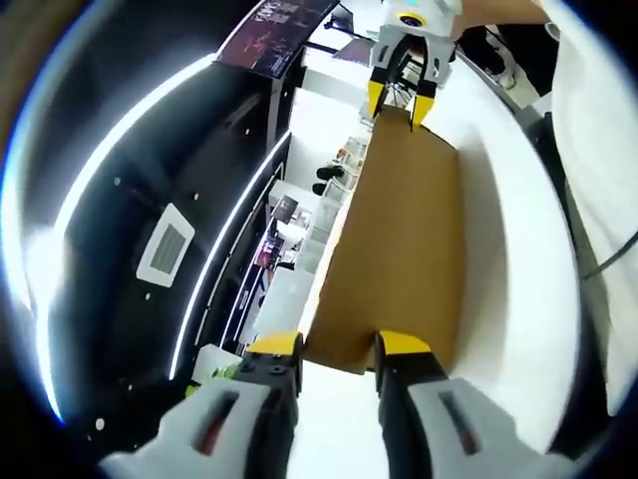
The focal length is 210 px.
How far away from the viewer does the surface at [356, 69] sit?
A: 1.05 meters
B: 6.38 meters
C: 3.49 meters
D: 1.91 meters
C
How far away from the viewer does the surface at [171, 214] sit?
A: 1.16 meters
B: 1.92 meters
B
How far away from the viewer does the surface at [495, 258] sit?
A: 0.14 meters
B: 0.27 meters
A
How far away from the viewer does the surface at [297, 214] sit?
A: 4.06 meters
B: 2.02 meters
A
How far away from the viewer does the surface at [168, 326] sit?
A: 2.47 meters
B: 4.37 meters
A
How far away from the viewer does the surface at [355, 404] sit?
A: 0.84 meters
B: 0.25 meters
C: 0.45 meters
B
